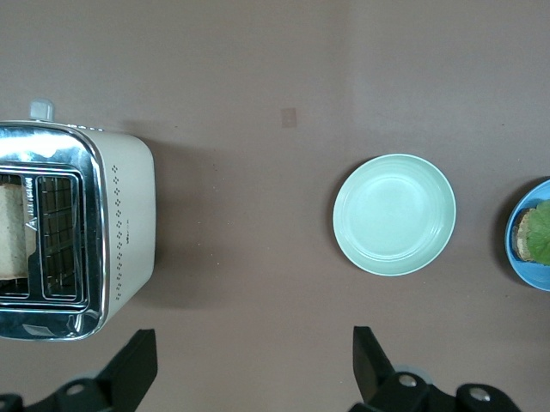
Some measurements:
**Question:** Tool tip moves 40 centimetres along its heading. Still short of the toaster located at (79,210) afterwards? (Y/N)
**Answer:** N

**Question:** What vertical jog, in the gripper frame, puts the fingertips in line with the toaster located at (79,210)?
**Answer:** up by 4.4 centimetres

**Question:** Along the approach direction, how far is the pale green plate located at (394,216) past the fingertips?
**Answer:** approx. 38.7 centimetres

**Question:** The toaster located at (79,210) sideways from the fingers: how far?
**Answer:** left by 20.4 centimetres

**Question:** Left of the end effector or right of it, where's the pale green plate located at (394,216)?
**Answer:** right

